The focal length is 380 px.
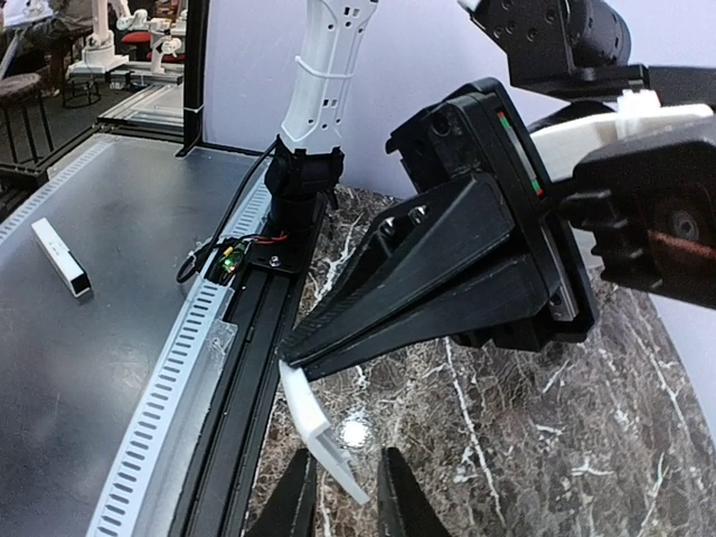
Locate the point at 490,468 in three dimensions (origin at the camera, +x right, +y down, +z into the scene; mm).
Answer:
(148, 205, 341)

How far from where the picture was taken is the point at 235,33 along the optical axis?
556 millimetres

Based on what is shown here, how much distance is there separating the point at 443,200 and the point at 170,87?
1042mm

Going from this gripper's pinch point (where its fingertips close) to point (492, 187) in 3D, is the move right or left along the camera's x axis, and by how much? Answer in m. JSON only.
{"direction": "right", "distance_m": 0.042}

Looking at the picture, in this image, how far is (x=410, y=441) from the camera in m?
0.353

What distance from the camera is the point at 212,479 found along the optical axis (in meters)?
0.286

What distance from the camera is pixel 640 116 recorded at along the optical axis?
0.069 metres

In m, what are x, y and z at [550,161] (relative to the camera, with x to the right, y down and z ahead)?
(0.068, -0.036, 0.112)

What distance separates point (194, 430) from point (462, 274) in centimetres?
30.7

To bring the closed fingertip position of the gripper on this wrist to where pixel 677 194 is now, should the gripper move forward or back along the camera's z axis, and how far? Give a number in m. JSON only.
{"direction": "back", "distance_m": 0.041}

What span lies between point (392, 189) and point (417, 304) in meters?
0.615

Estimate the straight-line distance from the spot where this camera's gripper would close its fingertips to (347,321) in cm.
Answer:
3.9

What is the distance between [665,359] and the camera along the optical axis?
20.12 inches

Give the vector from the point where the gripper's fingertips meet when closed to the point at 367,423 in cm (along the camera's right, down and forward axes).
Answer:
(1.9, 10.1, 26.7)

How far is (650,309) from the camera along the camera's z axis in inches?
24.12

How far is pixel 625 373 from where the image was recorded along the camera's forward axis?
47.3 cm

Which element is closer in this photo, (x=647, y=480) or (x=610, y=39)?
(x=610, y=39)

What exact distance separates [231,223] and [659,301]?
2.794ft

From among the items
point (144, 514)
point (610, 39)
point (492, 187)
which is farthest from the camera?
point (144, 514)

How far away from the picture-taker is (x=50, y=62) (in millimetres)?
2092

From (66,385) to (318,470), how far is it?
266 mm

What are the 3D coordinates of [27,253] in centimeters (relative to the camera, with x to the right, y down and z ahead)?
(-44.7, -2.3, 40.7)

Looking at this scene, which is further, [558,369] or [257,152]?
[257,152]

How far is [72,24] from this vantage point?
1.922 metres

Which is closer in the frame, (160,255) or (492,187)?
(492,187)

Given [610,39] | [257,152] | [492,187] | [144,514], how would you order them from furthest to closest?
[257,152]
[144,514]
[610,39]
[492,187]

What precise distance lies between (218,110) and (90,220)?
12.66 inches
